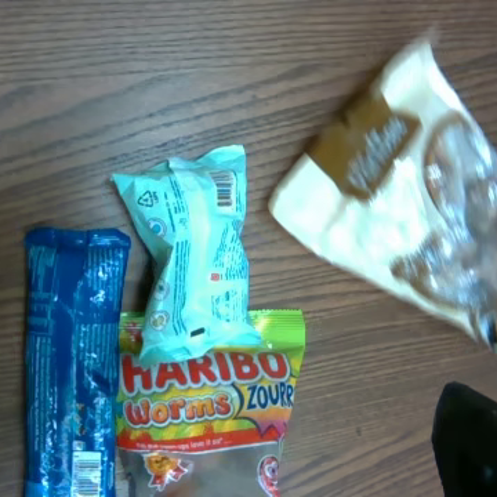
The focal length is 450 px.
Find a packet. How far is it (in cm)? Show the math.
Location: (206, 406)
Edge pixels: (118, 403), (293, 403)
Size in pixels = 293 − 118 = 175 px
Actual size ≈ 10.8 cm
Distance from the camera = focal length × actual size ÷ size in pixels = 450 × 10.8 ÷ 175 = 27.8 cm
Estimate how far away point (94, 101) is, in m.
0.275
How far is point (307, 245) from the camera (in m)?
0.311
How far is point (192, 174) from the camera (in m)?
0.265
